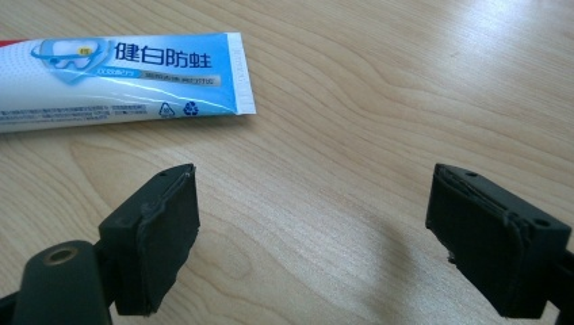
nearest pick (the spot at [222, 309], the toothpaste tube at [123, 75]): The spot at [222, 309]
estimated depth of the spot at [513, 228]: 6.2 centimeters
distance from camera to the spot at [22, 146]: 13.3 centimeters
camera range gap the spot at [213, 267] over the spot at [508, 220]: 4.6 centimeters
